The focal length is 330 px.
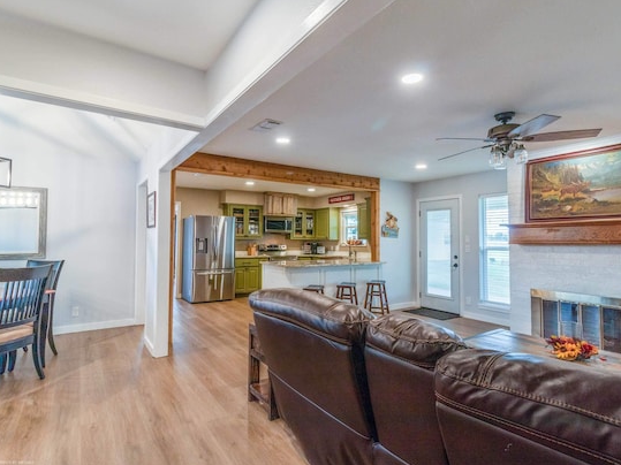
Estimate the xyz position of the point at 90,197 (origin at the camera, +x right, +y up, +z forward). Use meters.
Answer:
(-3.06, 0.49, 4.52)

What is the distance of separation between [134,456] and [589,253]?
4.74 metres

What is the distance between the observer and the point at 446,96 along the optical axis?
2637 millimetres

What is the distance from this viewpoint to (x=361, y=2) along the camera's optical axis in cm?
116

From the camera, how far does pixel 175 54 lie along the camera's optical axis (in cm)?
230

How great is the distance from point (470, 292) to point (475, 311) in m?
0.30

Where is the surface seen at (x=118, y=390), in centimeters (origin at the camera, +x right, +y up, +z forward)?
(-161, -132, 272)

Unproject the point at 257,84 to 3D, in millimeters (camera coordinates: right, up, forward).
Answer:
(-282, 779, 1750)

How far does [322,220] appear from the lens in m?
8.63

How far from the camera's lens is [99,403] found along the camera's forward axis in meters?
2.51

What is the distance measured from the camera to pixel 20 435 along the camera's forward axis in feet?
6.82

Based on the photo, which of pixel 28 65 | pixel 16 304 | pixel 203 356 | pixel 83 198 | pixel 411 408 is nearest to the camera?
pixel 411 408

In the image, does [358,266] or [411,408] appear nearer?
[411,408]

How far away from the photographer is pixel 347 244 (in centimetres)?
770

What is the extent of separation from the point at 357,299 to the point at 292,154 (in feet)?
8.85

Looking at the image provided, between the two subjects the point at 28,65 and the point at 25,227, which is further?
the point at 25,227

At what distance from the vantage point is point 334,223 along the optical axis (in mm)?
8496

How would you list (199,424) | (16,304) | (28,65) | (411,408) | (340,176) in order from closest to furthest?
(411,408) → (28,65) → (199,424) → (16,304) → (340,176)

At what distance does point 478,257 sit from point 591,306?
180 cm

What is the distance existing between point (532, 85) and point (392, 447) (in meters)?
2.58

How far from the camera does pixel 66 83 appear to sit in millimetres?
1996

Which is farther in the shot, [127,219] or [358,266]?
[358,266]

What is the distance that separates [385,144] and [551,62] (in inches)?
76.1
